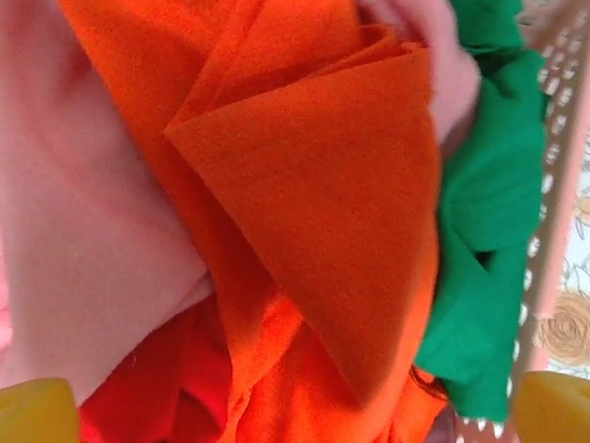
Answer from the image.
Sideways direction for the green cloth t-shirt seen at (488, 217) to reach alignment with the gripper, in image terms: left.
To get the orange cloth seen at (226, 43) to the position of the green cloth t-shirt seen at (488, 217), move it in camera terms 8.7 centimeters to the right, 4.5 centimeters down and 4.8 centimeters forward.
